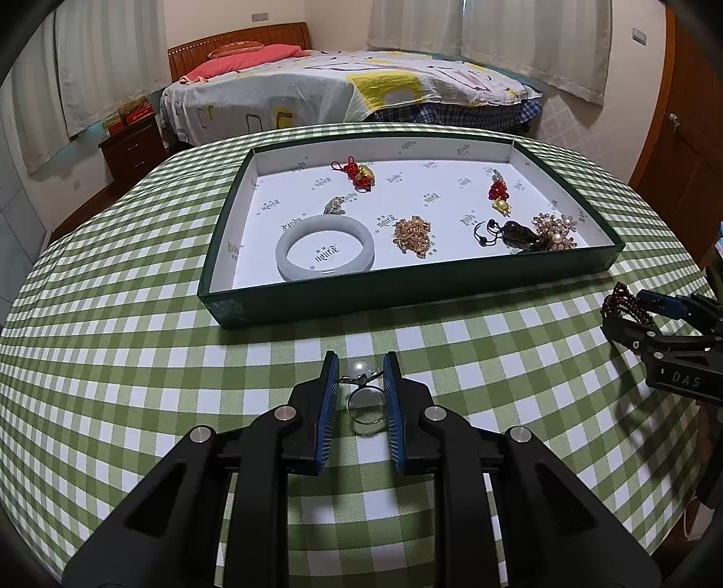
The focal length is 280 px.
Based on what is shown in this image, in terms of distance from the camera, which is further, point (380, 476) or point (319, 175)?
point (319, 175)

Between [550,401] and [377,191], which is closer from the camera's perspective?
[550,401]

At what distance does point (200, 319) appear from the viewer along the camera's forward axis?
0.535 feet

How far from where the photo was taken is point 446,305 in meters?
0.17

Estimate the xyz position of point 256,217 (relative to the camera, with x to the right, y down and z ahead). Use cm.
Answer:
(-9.3, -6.6, 22.9)

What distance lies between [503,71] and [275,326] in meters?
1.83

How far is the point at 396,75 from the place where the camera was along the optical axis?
1.578ft

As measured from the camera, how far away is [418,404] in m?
0.09

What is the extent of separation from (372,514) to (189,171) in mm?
490

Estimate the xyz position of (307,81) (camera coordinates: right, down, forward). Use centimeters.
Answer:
(-12.1, -46.5, 47.8)

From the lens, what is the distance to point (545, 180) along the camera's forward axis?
0.25 meters

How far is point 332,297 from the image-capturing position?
149 millimetres

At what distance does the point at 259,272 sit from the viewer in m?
0.19

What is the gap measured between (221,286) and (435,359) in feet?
0.45

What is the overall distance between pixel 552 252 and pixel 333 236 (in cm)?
15.8

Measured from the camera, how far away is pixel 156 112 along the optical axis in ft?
4.48

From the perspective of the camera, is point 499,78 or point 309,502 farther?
point 499,78
